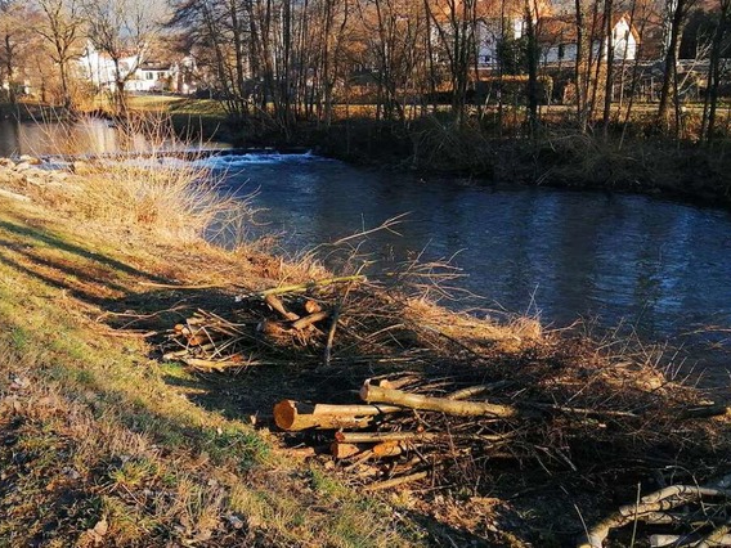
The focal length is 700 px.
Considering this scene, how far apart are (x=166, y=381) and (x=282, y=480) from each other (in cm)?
212

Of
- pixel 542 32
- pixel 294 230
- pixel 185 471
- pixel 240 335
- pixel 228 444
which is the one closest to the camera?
pixel 185 471

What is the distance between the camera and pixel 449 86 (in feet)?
127

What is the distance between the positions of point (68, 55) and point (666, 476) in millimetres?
54191

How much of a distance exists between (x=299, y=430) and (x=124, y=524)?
7.92 ft

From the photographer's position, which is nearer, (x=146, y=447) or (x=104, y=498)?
(x=104, y=498)

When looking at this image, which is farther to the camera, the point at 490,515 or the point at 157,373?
the point at 157,373

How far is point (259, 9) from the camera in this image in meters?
42.4

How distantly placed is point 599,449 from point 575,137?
81.9 feet

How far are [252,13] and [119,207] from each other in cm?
3288

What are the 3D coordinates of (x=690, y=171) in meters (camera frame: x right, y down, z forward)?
(12.31, -3.88, 26.34)

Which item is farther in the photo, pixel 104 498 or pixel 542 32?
pixel 542 32

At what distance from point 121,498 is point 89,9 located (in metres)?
53.8

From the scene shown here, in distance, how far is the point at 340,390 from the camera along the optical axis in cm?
691

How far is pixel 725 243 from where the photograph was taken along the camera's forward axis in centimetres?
1866

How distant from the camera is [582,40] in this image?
32.1 meters

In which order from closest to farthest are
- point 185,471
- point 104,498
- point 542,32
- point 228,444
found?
point 104,498 < point 185,471 < point 228,444 < point 542,32

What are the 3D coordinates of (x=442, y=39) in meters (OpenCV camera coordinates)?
(3.88, -11.90, 35.41)

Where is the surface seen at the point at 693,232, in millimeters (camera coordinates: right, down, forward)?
(9481, -1211, 20127)

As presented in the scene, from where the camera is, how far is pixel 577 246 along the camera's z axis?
1845cm

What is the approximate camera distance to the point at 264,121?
4247 cm

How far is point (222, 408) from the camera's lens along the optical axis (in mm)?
6313

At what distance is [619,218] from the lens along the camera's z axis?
22164 millimetres
